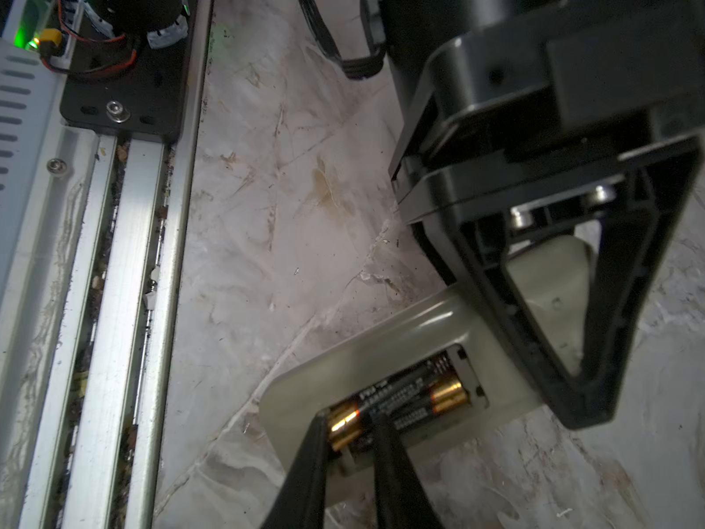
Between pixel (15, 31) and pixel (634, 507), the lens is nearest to pixel (15, 31).
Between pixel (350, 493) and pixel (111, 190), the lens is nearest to pixel (350, 493).
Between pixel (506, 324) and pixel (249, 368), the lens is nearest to pixel (506, 324).
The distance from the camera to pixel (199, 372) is 19.6 cm.
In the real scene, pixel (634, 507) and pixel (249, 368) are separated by 36.4 cm, point to point.
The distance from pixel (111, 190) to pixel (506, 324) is 25.4 cm.
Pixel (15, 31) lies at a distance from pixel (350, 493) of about 34.8 cm.
